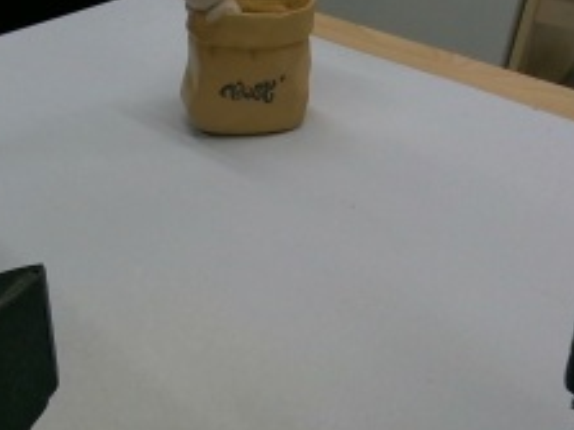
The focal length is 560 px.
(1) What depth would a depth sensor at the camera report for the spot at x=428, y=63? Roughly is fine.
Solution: About 50 cm from the camera.
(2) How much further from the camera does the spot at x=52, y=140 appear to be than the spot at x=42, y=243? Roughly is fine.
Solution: 8 cm more distance.
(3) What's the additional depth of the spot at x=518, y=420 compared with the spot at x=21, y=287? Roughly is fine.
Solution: Roughly 12 cm.
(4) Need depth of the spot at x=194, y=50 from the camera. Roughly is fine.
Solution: Estimated at 33 cm.
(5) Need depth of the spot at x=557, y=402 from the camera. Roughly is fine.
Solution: The camera is 21 cm from the spot at x=557, y=402.
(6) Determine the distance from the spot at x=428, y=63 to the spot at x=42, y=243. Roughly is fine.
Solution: roughly 36 cm
